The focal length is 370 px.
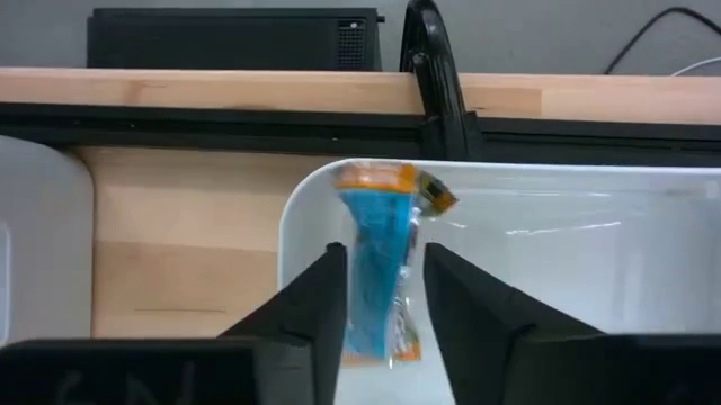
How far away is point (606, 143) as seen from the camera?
0.552 feet

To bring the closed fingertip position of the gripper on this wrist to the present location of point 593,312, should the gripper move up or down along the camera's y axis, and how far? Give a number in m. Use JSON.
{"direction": "down", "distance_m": 0.037}

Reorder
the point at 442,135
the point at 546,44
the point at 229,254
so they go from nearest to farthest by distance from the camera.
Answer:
the point at 442,135 → the point at 229,254 → the point at 546,44

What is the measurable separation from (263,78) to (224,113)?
0.03 meters

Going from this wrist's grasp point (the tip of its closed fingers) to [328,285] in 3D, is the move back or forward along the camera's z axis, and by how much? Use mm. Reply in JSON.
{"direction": "back", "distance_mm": 32}

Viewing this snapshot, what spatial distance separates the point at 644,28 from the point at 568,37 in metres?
0.18

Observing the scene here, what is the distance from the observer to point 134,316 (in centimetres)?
20.8

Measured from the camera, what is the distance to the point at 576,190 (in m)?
0.18

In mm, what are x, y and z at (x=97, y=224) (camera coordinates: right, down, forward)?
(-148, 15, 206)

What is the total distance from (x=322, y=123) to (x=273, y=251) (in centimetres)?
7.4

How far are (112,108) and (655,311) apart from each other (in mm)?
289

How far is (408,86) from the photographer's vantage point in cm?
18.7

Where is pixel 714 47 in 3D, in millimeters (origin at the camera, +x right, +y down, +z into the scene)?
(902, -380, 919)

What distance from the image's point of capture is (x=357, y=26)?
1.820 ft

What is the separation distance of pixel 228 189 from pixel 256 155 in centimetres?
2.4

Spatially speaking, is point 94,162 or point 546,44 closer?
point 94,162

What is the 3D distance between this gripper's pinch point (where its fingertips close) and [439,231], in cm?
8.2

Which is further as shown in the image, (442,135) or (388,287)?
(442,135)

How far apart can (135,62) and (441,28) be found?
59.3cm

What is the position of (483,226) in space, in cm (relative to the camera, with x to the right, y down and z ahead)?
(6.3, 1.4, 18.3)

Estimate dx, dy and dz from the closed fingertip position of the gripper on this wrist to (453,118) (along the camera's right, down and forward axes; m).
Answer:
(0.029, -0.052, 0.042)

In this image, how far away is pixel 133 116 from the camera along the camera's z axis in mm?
188

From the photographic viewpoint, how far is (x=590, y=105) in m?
0.18

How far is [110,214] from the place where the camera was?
8.18 inches

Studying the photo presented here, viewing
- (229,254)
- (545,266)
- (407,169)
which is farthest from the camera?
(229,254)

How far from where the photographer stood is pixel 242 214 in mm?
199

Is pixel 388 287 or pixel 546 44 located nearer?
pixel 388 287
